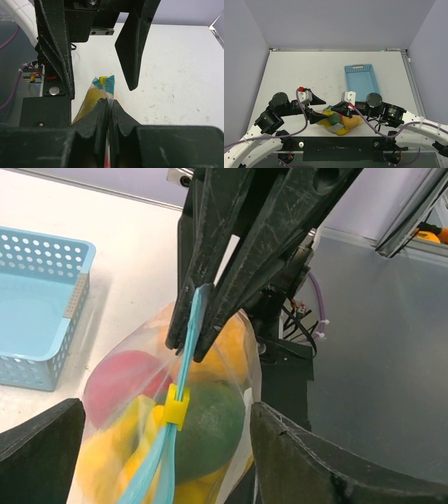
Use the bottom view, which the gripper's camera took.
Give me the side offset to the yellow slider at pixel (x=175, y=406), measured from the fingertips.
right by 4mm
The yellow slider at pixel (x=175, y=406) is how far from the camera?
about 142mm
